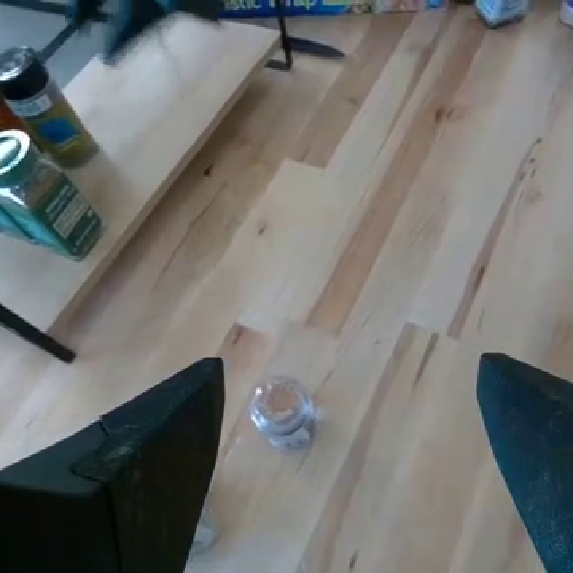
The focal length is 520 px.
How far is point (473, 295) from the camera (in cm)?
41.4
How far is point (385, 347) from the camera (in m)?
0.405
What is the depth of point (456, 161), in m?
0.485
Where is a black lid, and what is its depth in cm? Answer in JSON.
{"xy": [16, 70], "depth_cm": 40.7}
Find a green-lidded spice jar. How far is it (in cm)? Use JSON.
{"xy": [34, 191], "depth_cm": 37.4}
